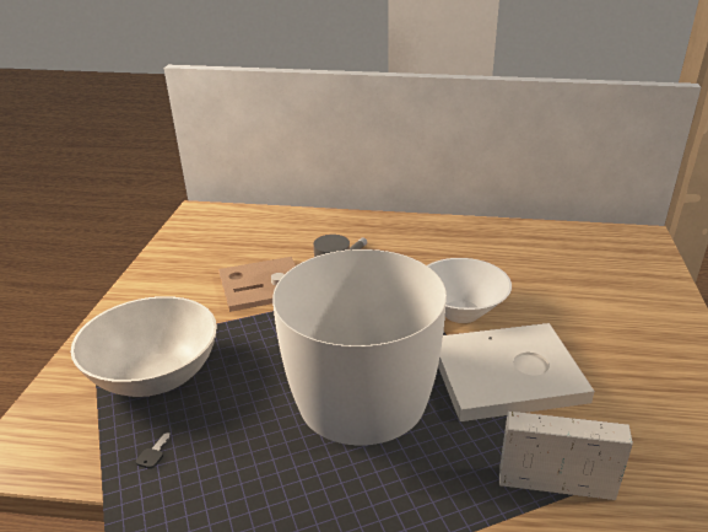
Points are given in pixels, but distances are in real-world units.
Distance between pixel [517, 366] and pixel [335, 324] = 0.220 m
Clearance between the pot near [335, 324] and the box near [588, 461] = 0.089 m
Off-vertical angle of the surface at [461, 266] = 37°
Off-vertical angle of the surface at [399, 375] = 3°
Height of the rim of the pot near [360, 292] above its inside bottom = 0.141 m
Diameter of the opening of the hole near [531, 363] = 0.042 m
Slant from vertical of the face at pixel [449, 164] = 0°
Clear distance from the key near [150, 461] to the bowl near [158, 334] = 0.048 m
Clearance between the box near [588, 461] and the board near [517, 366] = 0.069 m
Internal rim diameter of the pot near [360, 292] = 0.173 m
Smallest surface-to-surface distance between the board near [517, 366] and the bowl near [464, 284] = 0.023 m
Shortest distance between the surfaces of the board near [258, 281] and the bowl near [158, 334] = 0.074 m
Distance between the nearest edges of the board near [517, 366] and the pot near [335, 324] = 0.021 m
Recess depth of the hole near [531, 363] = 0.004 m
